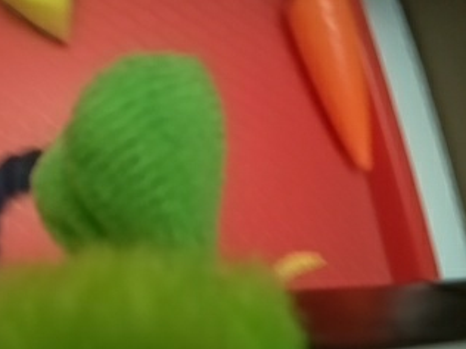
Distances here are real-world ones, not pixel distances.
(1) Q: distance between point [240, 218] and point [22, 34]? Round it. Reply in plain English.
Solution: Point [22, 34] lies at a distance from point [240, 218] of about 13 centimetres.
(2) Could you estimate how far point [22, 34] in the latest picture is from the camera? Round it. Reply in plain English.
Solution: Along the camera's viewing axis, point [22, 34] in the latest picture is 21 centimetres out.
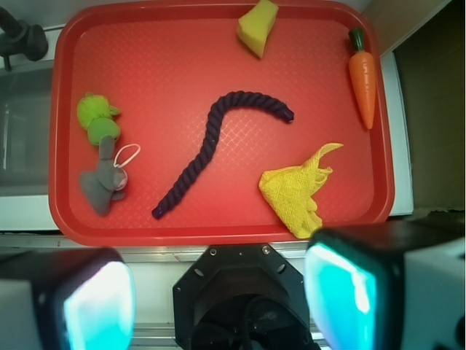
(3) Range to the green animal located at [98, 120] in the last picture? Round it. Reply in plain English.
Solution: The estimated depth of the green animal located at [98, 120] in the last picture from the camera is 26 centimetres.
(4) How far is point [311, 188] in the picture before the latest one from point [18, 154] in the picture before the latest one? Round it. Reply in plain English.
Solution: The segment joining point [311, 188] in the picture before the latest one and point [18, 154] in the picture before the latest one has a length of 14 centimetres.
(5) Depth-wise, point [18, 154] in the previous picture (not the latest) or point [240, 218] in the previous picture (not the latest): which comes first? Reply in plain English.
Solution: Between point [18, 154] in the previous picture (not the latest) and point [240, 218] in the previous picture (not the latest), the one more in the foreground is point [18, 154] in the previous picture (not the latest).
